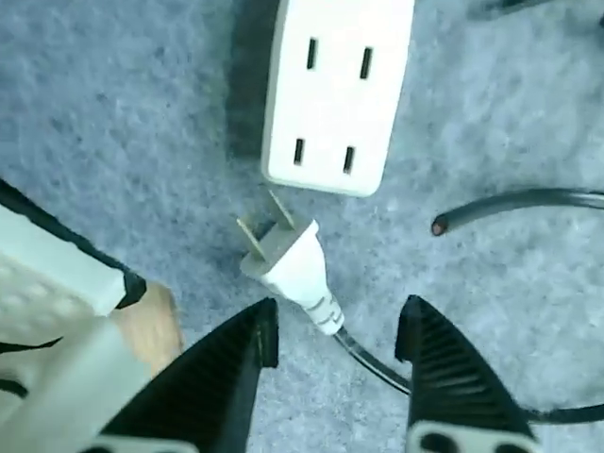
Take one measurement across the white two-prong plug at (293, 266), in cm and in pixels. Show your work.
Physical size ≈ 1.9 cm
Opposite edges: (274, 293), (316, 237)
Size in pixels = √((316 - 274)² + (293 - 237)²) = 70 px
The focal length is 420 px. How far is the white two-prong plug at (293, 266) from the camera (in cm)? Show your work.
Depth = focal length · physical size / size in pixels = 420 · 1.9 / 70 = 11.4 cm
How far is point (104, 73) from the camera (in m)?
0.111
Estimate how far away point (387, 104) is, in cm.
9.5
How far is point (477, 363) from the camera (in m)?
0.089
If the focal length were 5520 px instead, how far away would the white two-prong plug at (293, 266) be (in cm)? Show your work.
Depth = focal length · physical size / size in pixels = 5520 · 1.9 / 70 = 149.8 cm
